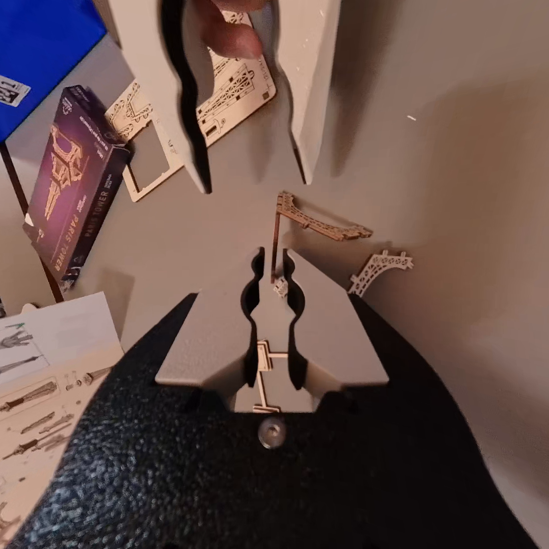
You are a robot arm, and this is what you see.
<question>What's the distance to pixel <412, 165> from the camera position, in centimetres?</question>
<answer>about 13.7 cm</answer>
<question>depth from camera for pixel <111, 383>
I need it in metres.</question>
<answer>about 0.063 m</answer>
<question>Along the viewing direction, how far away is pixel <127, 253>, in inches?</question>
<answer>about 9.6 in</answer>
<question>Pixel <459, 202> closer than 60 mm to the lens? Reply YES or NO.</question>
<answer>NO</answer>
